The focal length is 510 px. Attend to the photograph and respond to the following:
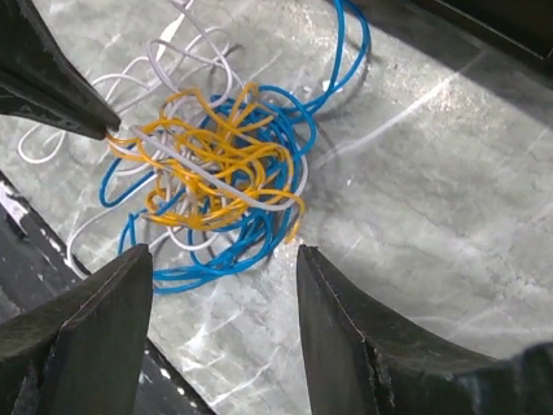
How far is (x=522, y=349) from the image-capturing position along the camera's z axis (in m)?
0.164

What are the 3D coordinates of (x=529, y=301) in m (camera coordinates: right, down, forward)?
(0.079, 0.029, 0.165)

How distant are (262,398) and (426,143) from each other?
0.114 m

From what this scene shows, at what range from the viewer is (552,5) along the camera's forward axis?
131 millimetres

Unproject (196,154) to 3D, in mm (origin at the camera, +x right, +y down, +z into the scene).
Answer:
(-30, -20, 188)

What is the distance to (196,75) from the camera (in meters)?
0.226

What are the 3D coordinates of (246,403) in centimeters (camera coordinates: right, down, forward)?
(-1.2, 7.7, 20.1)

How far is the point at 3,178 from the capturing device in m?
0.276

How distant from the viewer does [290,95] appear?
202 mm

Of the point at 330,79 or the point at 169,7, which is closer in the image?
the point at 330,79

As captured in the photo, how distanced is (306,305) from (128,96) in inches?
6.26

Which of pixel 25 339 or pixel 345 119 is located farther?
pixel 345 119

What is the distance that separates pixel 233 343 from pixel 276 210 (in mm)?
57

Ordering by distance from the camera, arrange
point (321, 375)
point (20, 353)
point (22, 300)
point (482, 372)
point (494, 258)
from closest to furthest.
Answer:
point (482, 372), point (20, 353), point (321, 375), point (494, 258), point (22, 300)

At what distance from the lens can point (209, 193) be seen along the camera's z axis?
0.189 metres

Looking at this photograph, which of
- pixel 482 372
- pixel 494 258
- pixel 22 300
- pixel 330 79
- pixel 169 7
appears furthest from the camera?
pixel 22 300

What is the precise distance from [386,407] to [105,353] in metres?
0.061

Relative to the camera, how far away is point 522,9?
5.41 inches

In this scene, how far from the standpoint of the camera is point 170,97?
22.8cm

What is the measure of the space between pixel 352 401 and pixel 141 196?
0.177 m

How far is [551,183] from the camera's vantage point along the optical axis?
0.541ft

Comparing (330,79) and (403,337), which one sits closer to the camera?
(403,337)

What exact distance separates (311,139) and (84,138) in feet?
0.410
